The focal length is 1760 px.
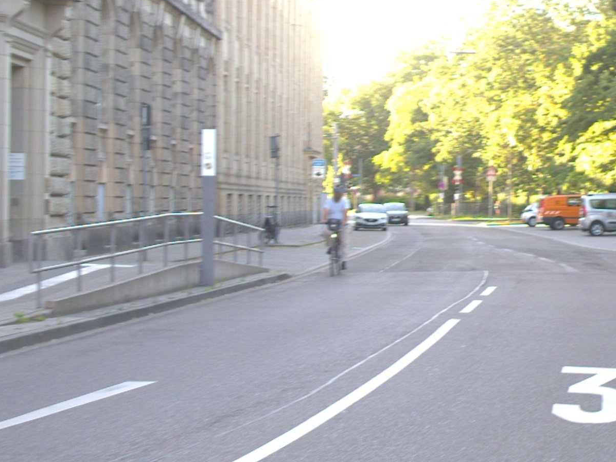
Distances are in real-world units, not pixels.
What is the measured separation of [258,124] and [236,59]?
21.7 ft

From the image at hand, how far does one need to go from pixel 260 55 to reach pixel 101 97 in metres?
31.2

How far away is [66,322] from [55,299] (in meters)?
0.81

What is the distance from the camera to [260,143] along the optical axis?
228 feet

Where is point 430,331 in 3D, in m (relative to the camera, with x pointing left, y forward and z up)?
(-1.34, 19.23, -1.09)

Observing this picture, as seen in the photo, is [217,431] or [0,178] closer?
[217,431]

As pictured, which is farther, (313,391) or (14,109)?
(14,109)

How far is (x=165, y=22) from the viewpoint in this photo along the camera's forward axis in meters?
46.4

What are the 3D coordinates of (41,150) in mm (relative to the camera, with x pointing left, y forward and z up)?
(4345, 28965, 1296)

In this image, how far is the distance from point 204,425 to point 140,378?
3.21m

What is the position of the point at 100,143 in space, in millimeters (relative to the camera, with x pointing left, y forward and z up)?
(4506, 38418, 1891)

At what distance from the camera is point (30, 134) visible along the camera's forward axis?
2889 centimetres

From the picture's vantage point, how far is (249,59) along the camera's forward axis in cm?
6356

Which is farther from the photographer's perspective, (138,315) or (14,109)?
(14,109)

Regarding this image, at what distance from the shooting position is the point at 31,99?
28.9 meters

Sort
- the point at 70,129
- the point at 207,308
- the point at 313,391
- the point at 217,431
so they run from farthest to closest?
the point at 70,129, the point at 207,308, the point at 313,391, the point at 217,431

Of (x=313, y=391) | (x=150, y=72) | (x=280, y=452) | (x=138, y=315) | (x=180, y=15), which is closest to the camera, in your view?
(x=280, y=452)

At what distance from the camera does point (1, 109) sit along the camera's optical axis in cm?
2609

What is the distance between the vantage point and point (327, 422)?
11587mm

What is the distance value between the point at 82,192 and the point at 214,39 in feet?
80.1

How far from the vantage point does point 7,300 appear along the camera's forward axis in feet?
69.7

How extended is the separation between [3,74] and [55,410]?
14.7m

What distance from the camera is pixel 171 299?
23.6 m
